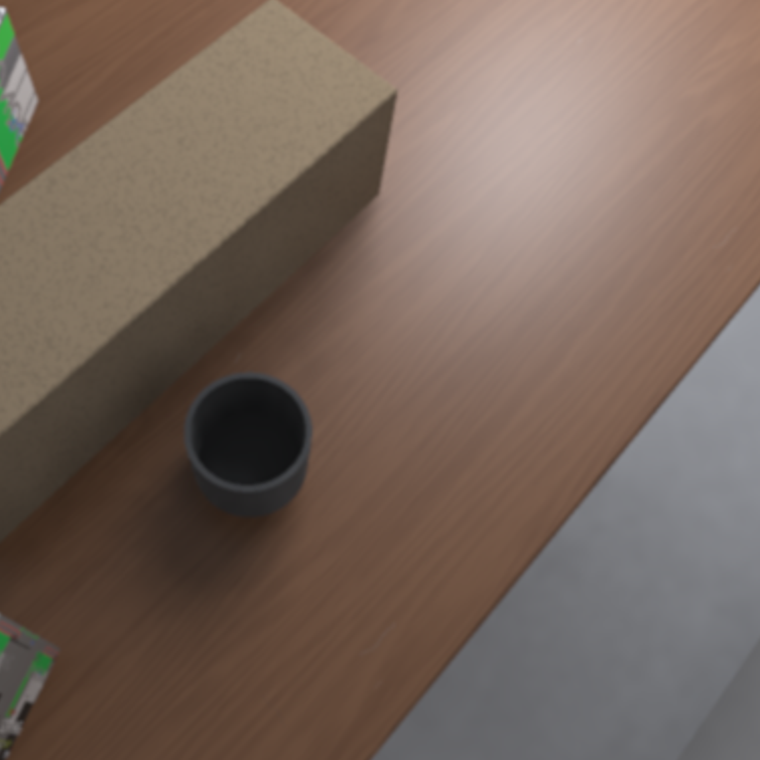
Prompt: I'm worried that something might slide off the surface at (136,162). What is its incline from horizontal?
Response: 0°

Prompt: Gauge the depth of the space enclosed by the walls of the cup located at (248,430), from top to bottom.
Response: 1.3 inches

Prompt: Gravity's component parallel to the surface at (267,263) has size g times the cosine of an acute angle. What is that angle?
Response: 0°

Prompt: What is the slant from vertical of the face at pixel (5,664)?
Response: 0°

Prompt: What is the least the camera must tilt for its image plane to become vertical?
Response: 65°

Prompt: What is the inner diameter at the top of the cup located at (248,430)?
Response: 1.7 inches

